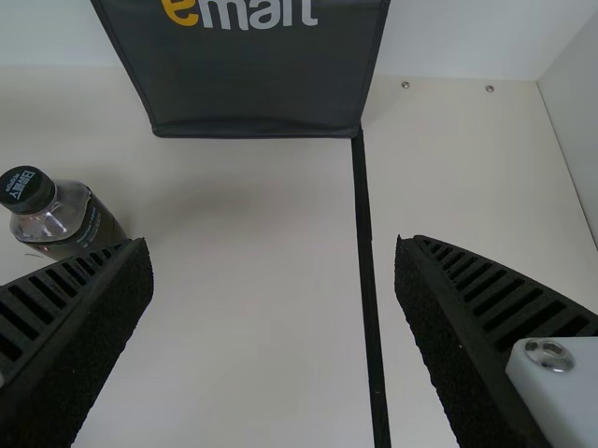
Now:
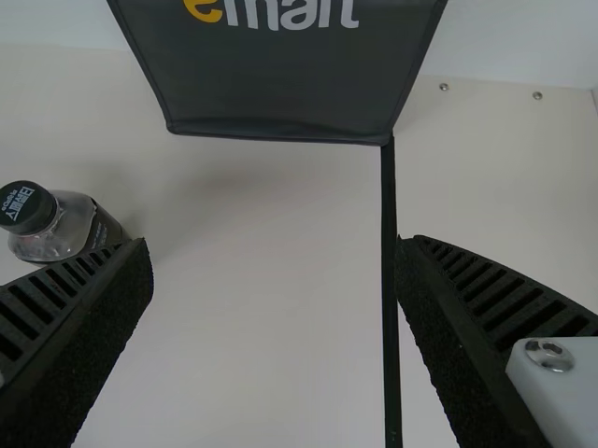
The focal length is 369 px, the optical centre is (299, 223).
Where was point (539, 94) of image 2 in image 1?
[491, 87]
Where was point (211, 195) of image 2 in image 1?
[196, 189]
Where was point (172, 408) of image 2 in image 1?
[167, 383]
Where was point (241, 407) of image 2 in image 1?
[232, 378]
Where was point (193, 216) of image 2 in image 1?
[180, 208]
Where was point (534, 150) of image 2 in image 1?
[490, 136]
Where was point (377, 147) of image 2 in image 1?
[348, 140]
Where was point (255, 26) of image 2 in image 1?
[228, 27]
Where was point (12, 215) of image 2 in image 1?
[15, 194]
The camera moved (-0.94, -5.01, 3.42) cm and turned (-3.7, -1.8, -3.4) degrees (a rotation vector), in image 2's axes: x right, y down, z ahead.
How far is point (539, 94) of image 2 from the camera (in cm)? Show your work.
Same point in image 1: (491, 87)
Lens distortion: small
Without the rotation = (491, 87) rotated by (3.7, 1.8, 3.4) degrees = (520, 69)
Parallax in y = 69 - 94 = -25 px
Pixels from centre = 69 - 223 = -154 px
Depth = (focal length * move down - pixels from centre * move ahead) / parallax = (369 * (-5.01) - (-154) * 3.42) / (-25) = (-1848.69 - (-526.68)) / (-25) = -1322.01 / (-25) = 52.9 cm
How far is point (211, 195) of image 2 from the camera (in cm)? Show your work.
Same point in image 1: (196, 189)
Lens distortion: small
Without the rotation = (196, 189) rotated by (3.7, 1.8, 3.4) degrees = (210, 159)
Parallax in y = 159 - 195 = -36 px
Pixels from centre = 159 - 223 = -64 px
Depth = (focal length * move down - pixels from centre * move ahead) / parallax = (369 * (-5.01) - (-64) * 3.42) / (-36) = (-1848.69 - (-218.88)) / (-36) = -1629.81 / (-36) = 45.3 cm
